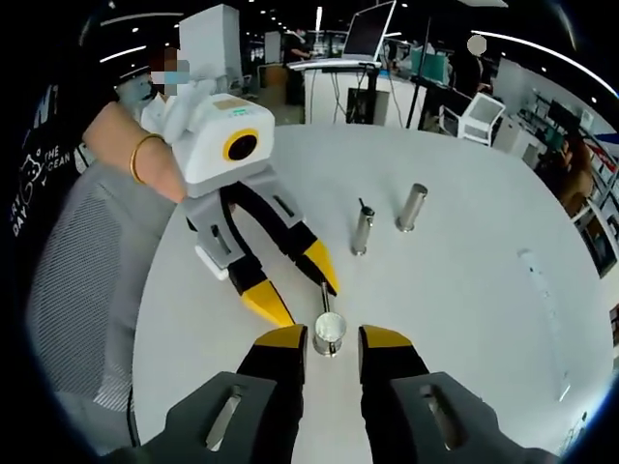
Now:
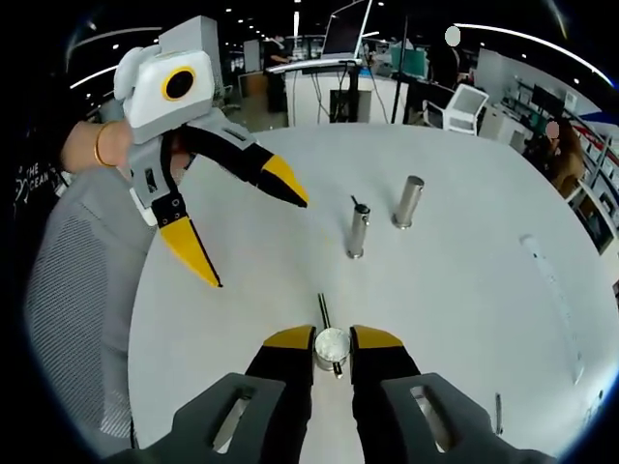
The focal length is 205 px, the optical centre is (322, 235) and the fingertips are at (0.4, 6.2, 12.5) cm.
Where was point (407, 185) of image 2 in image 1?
[412, 192]
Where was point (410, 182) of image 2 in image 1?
[415, 189]
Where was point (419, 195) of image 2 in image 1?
[422, 202]
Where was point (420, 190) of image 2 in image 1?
[423, 198]
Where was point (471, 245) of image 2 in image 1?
[469, 253]
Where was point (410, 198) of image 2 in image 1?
[414, 204]
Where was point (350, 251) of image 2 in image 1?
[354, 248]
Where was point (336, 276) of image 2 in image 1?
[338, 270]
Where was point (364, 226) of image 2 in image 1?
[368, 227]
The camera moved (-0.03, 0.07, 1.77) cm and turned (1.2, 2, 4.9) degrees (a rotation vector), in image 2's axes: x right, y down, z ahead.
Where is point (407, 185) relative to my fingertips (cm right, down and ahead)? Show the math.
In image 1: (412, 192)
Lens distortion: small
Corrected for the turn = (412, 192) rotated by (-1.2, -2, -4.9) degrees = (399, 190)
Parallax in x = 399 - 407 = -8 px, too small to triangulate
Depth by eye ≈ 19.7 cm
Right of the camera ≈ 8.9 cm
Down from the camera ≈ -5.2 cm
From the fingertips = (right, down, depth) - fingertips = (8.9, -5.2, 19.7) - (0.4, 6.2, 12.5) = (8.5, -11.4, 7.2) cm
Would the fingertips close on that exact spot? no
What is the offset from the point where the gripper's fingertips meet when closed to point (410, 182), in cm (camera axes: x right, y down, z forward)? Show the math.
In image 1: (415, 189)
Lens distortion: small
Corrected for the turn = (415, 189) rotated by (-1.2, -2, -4.9) degrees = (402, 187)
Parallax in x = 402 - 410 = -8 px, too small to triangulate
Depth by eye ≈ 19.3 cm
Right of the camera ≈ 9.1 cm
Down from the camera ≈ -5.5 cm
From the fingertips = (right, down, depth) - fingertips = (9.1, -5.5, 19.3) - (0.4, 6.2, 12.5) = (8.7, -11.7, 6.8) cm
Would the fingertips close on that exact spot? no
